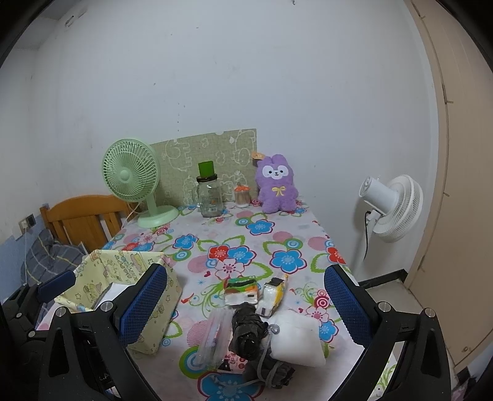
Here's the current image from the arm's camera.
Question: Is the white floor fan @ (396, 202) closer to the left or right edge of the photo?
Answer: right

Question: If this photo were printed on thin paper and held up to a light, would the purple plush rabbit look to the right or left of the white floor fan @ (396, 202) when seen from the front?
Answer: left

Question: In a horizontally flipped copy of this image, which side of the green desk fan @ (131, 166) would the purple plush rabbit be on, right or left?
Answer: left

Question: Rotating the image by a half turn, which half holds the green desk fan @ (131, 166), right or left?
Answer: right

